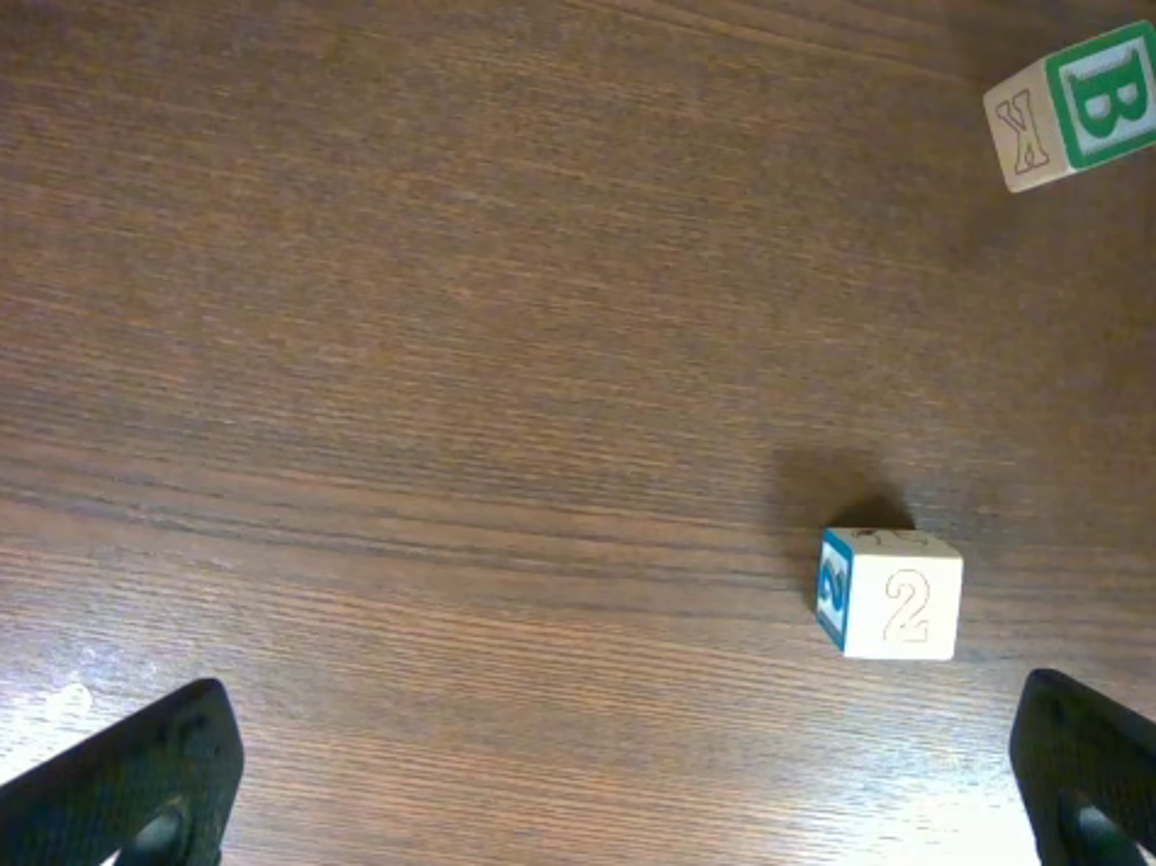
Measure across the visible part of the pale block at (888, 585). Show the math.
Actual size: about 3.5 cm
Edges: (883, 661), (892, 532)
Apparent size = sqrt((892 - 883)^2 + (661 - 532)^2) = 129 px
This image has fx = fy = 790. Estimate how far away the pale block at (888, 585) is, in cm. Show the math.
Distance from the camera = focal length * actual size / apparent size = 790 * 3.5 / 129 = 21.4 cm
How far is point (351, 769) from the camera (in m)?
0.242
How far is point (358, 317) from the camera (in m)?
0.225
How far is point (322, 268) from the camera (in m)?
0.223
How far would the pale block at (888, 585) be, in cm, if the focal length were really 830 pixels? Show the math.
Distance from the camera = focal length * actual size / apparent size = 830 * 3.5 / 129 = 22.5 cm
